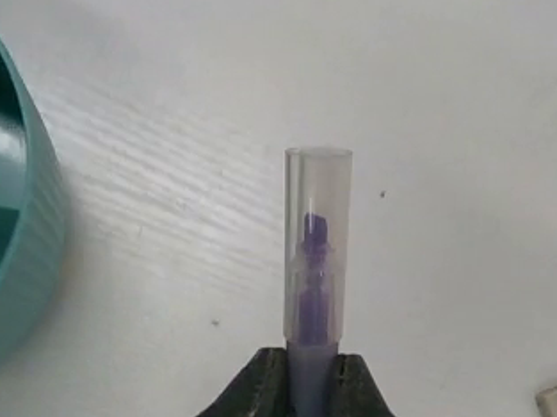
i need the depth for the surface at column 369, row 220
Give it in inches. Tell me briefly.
I'd estimate 12.2 in.
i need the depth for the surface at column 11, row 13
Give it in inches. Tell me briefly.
I'd estimate 12.2 in.
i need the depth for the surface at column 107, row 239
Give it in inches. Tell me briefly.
I'd estimate 11.5 in.
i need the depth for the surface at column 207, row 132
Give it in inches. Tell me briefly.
I'd estimate 12.2 in.
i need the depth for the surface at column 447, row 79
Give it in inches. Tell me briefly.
I'd estimate 13.1 in.
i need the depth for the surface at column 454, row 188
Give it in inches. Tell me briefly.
I'd estimate 12.5 in.
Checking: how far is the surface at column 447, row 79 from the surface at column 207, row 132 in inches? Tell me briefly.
Roughly 4.6 in.
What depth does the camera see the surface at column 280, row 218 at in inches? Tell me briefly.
Looks like 12.0 in.
